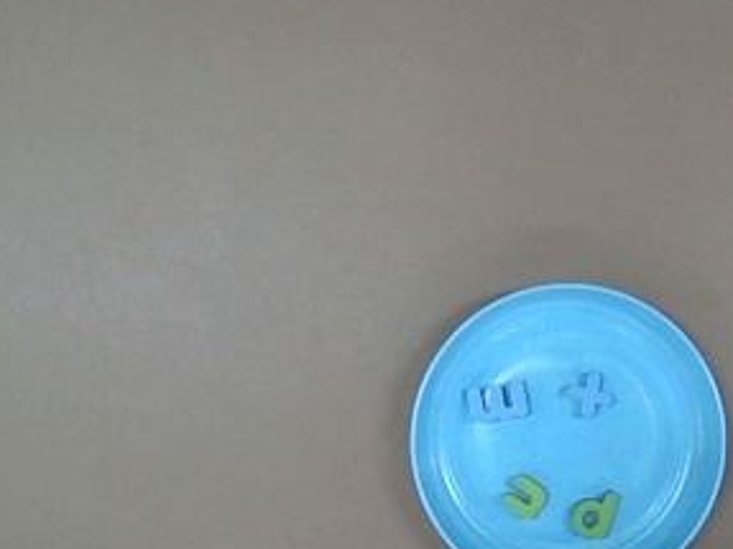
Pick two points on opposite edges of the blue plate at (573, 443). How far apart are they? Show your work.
Real size ≈ 20.1 cm
Opposite edges: (409, 441), (726, 441)
Apparent size = 726 − 409 = 317 px
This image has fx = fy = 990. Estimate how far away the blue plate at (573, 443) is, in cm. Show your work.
Depth = focal length × real size / apparent size = 990 × 20.1 / 317 = 62.8 cm
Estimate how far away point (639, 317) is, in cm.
63.4
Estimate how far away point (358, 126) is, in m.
0.651
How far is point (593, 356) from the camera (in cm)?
64.6
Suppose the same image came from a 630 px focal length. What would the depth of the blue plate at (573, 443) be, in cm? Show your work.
Depth = focal length × real size / apparent size = 630 × 20.1 / 317 = 39.9 cm
